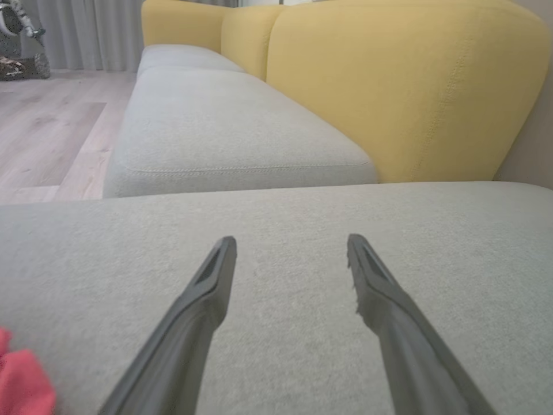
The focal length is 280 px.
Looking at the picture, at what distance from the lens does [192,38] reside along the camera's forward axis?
2425mm

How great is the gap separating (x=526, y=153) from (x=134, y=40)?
3.576 metres

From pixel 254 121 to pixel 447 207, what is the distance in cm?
44.4

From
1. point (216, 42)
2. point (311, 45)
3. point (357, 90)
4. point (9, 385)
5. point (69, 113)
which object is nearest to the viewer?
point (9, 385)

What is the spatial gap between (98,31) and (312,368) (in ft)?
12.381

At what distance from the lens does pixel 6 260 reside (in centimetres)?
22.8

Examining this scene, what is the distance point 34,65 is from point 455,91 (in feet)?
10.516

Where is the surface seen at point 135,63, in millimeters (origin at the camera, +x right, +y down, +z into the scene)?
(-1520, -1562, 3133)

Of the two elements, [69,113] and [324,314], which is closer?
[324,314]

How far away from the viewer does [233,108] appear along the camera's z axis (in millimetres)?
731

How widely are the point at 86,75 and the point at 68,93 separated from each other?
2.588 feet

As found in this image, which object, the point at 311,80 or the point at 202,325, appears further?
the point at 311,80

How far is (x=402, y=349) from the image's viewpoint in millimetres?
60

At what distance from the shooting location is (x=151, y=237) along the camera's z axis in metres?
0.266

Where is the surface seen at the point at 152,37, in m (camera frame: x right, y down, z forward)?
(-1.032, -1.420, 2.411)

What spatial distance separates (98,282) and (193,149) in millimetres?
353

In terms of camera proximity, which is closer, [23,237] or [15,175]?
[23,237]

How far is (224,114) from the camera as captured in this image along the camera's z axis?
671 millimetres

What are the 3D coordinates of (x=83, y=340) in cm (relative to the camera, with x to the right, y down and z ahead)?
(-11.9, 8.2, 17.2)

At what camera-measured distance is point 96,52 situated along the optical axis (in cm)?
297.5

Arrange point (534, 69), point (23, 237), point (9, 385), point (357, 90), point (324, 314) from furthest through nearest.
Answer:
point (357, 90), point (534, 69), point (23, 237), point (324, 314), point (9, 385)

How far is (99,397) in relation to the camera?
0.145 m

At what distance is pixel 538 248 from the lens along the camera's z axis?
30.2 centimetres
